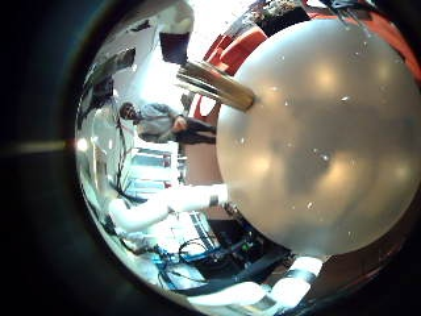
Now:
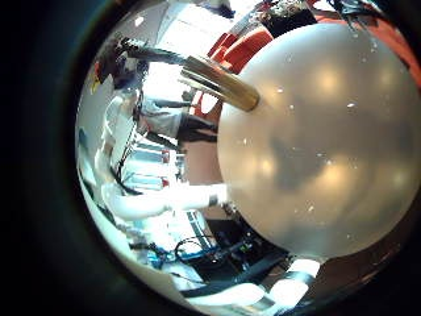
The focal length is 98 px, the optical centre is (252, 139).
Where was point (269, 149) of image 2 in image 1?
[267, 148]
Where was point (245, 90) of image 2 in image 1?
[241, 91]
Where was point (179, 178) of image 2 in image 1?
[182, 181]
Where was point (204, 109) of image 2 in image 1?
[203, 112]
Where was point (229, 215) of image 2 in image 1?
[231, 215]
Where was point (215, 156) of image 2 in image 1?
[214, 156]
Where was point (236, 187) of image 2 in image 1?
[236, 187]
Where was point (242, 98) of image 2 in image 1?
[239, 98]
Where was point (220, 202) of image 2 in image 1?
[221, 202]
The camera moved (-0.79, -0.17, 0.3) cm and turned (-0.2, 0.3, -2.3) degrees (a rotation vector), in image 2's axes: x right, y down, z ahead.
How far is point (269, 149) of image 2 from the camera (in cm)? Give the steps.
Match in image 1: (267, 148)
Lens distortion: small
With the camera's turn undone = (267, 148) rotated by (0.2, -0.3, 2.3) degrees = (266, 148)
Parallax in x = 266 - 269 = -3 px, too small to triangulate
Depth by eye ≈ 29.5 cm
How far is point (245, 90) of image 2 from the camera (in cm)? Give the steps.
Match in image 1: (241, 91)
Lens distortion: small
With the camera's turn undone = (241, 91) rotated by (0.2, -0.3, 2.3) degrees = (242, 90)
Parallax in x = 242 - 245 = -3 px, too small to triangulate
Depth by eye ≈ 30.8 cm
